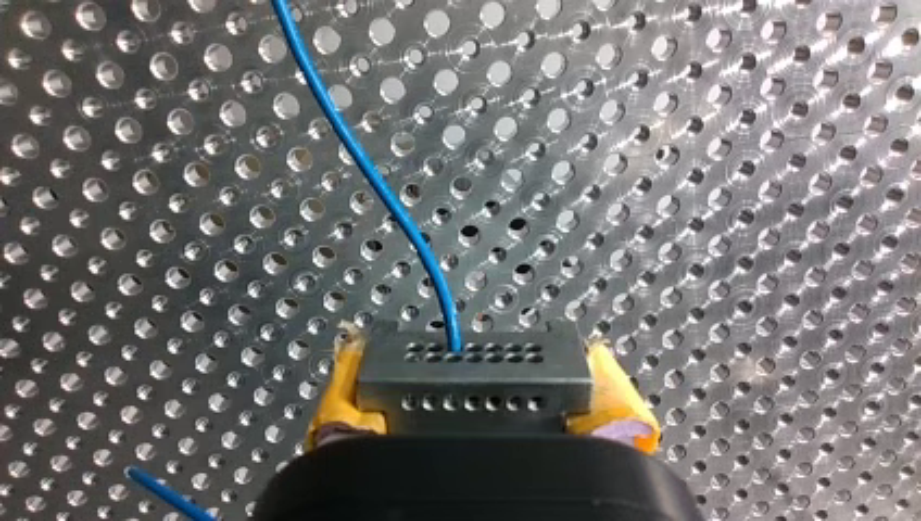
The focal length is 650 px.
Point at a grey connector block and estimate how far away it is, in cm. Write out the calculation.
Position in the image: (502, 387)
Edges: (359, 377), (589, 377)
Span in pixels = 589 − 359 = 230 px
Actual span ≈ 4.0 cm
Distance = focal length × actual span ÷ span in pixels = 650 × 4.0 ÷ 230 = 11.3 cm
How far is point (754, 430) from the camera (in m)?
0.30
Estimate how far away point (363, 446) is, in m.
0.08
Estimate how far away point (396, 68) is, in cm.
24.1
